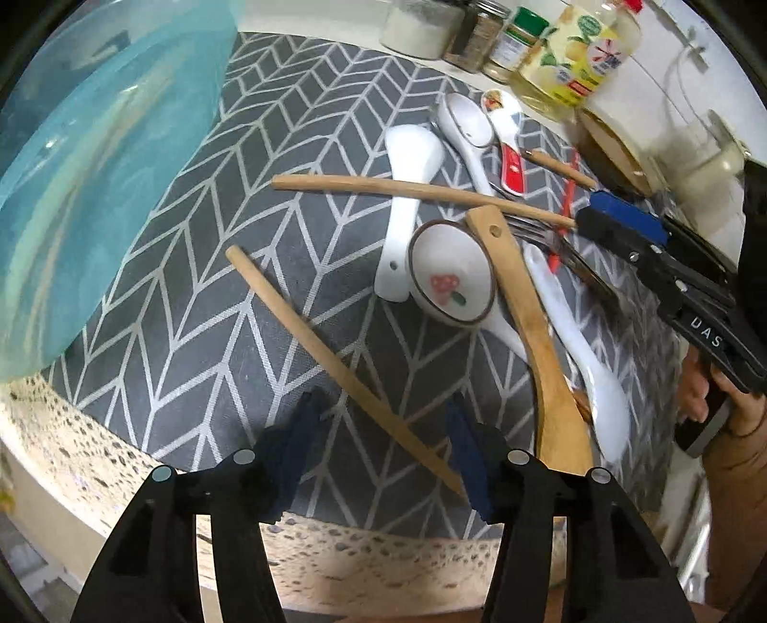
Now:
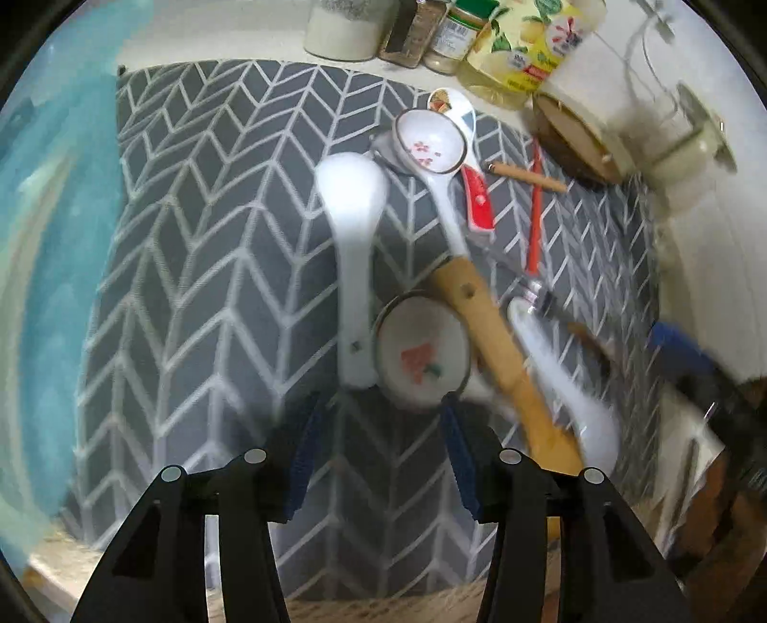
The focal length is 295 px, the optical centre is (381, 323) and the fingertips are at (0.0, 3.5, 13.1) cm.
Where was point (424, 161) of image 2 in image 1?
[467, 135]
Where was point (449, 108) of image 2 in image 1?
[500, 106]
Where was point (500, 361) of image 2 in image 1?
[517, 295]
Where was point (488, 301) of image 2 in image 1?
[511, 242]
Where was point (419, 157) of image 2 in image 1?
[463, 131]
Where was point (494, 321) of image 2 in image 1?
[515, 259]
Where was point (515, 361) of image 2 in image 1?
[531, 298]
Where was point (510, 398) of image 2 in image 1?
[525, 336]
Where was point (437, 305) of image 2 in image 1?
[465, 235]
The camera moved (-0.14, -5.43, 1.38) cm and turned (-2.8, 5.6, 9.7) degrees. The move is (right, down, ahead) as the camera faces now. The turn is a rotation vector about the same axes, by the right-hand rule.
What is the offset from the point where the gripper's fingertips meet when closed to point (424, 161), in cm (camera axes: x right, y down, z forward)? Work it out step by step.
Match in image 1: (467, 135)
Lens distortion: too large to triangulate
Estimated depth ~ 16.1 cm
Right of the camera ~ 2.6 cm
Down from the camera ~ -9.9 cm
From the fingertips = (right, down, depth) - fingertips = (2.6, -9.9, 16.1) - (0.0, 3.5, 13.1) = (2.6, -13.4, 3.0) cm
Is that point where the fingertips would close? no
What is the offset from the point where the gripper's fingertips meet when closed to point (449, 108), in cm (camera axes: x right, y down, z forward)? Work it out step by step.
Match in image 1: (500, 106)
Lens distortion: too large to triangulate
Estimated depth ~ 18.5 cm
Right of the camera ~ 5.4 cm
Down from the camera ~ -17.2 cm
From the fingertips = (right, down, depth) - fingertips = (5.4, -17.2, 18.5) - (0.0, 3.5, 13.1) = (5.4, -20.7, 5.4) cm
Is that point where the fingertips would close? no
